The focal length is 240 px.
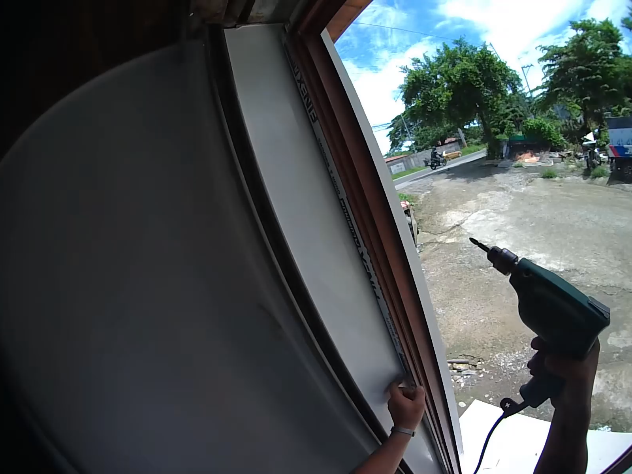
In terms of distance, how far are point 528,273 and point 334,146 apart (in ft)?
1.153

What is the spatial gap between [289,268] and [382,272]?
0.170m

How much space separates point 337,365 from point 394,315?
0.475ft

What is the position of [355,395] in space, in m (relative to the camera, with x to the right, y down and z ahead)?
(0.064, 0.306, 0.394)

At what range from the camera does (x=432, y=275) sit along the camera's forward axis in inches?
135.36

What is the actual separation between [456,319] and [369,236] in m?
2.541

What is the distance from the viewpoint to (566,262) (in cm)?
186.9

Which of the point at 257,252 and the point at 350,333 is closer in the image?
the point at 257,252

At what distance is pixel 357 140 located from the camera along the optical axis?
41.3 cm

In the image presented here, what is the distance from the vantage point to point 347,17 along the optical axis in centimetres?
71.1

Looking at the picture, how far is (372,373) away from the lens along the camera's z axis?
1.490ft

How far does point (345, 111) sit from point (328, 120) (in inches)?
1.66

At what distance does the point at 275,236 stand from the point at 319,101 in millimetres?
252

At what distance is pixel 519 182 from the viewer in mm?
5135

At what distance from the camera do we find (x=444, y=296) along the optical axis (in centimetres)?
280.1

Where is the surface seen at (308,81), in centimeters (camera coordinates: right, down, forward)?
(-2.4, -28.5, 38.5)

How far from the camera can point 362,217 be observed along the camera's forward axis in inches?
16.38

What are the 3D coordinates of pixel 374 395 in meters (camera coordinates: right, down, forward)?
(0.117, 0.357, 0.452)

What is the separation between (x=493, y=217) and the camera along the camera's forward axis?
4353 millimetres
